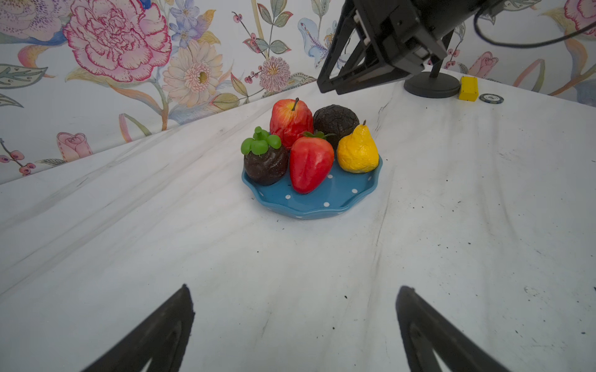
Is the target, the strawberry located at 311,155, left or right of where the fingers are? Right.
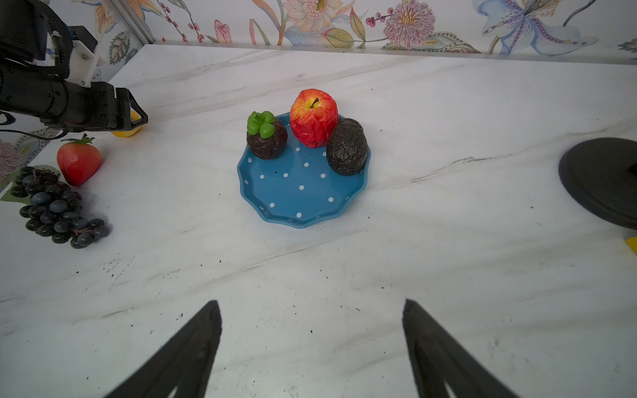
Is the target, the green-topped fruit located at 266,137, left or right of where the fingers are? Left.
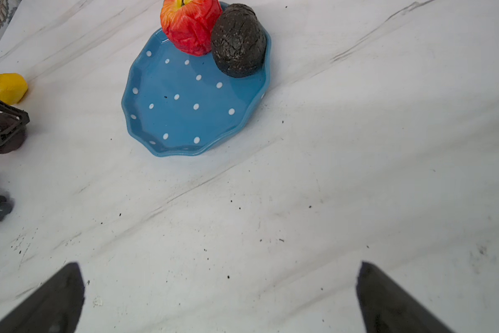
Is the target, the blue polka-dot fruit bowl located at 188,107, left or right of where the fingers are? Left.
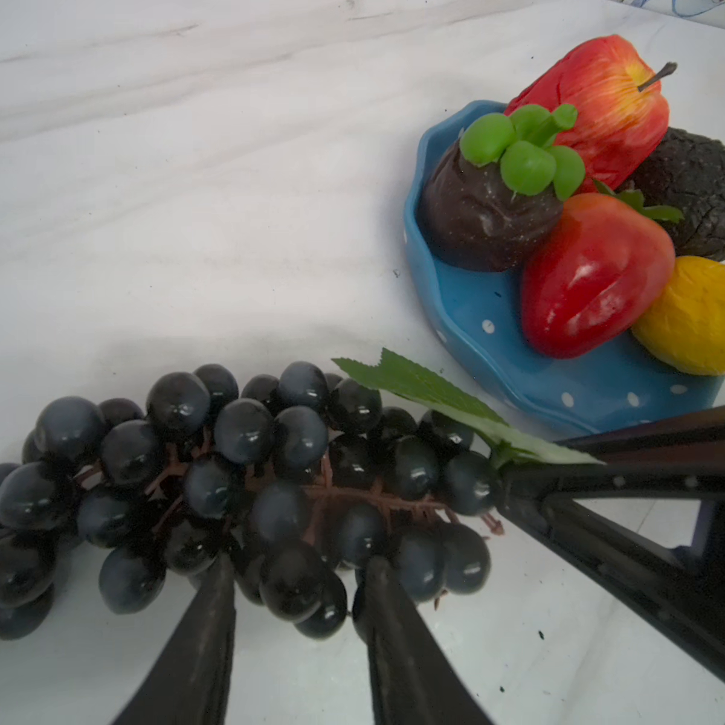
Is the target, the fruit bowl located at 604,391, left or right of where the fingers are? Right.
